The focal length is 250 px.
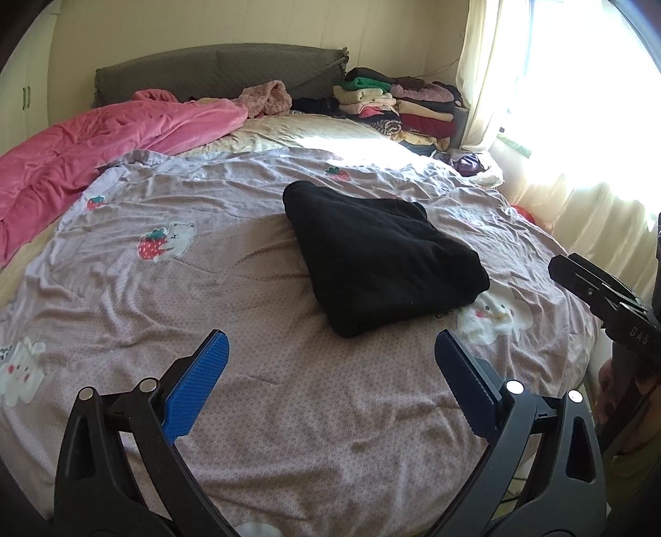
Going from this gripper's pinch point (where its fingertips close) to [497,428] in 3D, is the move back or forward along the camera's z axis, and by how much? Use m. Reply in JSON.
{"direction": "back", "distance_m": 0.080}

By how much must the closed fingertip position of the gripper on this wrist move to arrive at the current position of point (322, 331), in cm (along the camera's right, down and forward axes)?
(-0.7, 2.7, 9.7)

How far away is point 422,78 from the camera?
5.931ft

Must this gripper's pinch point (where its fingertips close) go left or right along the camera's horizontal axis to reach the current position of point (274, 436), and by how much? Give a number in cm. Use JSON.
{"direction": "left", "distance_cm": 3.9}

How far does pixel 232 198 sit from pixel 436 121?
1.838 metres

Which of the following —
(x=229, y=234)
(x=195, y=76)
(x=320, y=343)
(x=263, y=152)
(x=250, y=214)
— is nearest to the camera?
(x=320, y=343)

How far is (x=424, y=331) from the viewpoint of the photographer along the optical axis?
24.0 centimetres

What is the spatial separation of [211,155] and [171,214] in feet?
1.072

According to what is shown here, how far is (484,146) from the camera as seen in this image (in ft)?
4.887

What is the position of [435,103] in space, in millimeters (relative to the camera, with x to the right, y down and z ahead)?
(825, -1256, 1583)

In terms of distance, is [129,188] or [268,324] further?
[129,188]

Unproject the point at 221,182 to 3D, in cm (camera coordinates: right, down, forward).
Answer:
(-20.7, -15.5, 43.8)

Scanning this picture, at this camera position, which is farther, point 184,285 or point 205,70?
point 205,70

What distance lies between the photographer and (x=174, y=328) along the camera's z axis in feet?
0.661

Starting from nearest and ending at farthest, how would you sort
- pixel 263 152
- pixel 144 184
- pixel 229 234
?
pixel 229 234
pixel 144 184
pixel 263 152

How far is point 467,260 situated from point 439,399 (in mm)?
151

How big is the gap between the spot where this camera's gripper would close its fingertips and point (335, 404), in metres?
0.089

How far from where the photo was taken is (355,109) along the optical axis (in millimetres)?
1576

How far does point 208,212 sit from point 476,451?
0.465 meters

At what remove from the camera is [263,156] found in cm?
58.1

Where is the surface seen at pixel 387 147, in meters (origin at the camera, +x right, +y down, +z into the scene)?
(0.232, -0.466, 0.930)

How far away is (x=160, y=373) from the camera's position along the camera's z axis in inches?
6.31

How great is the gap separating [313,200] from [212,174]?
0.291 m

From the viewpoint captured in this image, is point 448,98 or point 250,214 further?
point 448,98

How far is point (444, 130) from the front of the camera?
5.422 feet

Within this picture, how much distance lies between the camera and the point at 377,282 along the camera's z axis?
22.7cm

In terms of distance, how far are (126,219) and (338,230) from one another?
369mm
